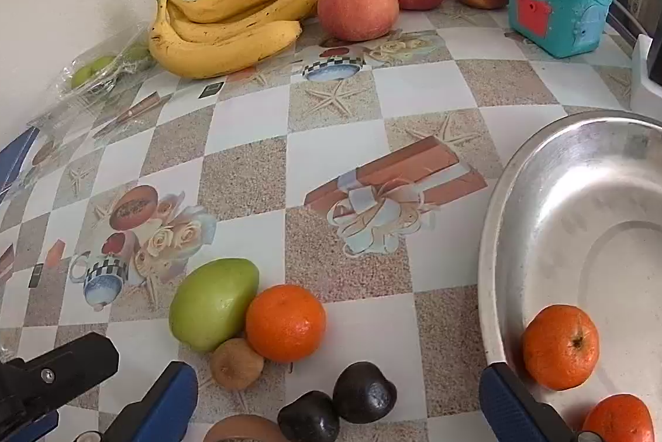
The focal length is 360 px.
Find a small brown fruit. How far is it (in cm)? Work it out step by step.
Position in the image: (235, 363)
Edges: (217, 348), (253, 384)
Size in pixels = √((253 − 217)² + (384 − 348)²) = 51 px
True size ≈ 2.4 cm
Depth = focal length × true size ÷ size in pixels = 360 × 2.4 ÷ 51 = 16.9 cm
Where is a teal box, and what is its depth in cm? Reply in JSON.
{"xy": [560, 0], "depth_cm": 17.7}
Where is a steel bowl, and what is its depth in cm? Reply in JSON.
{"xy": [530, 190], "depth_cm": 16.1}
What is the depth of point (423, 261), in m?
0.179
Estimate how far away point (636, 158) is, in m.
0.161
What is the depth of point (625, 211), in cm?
16.2
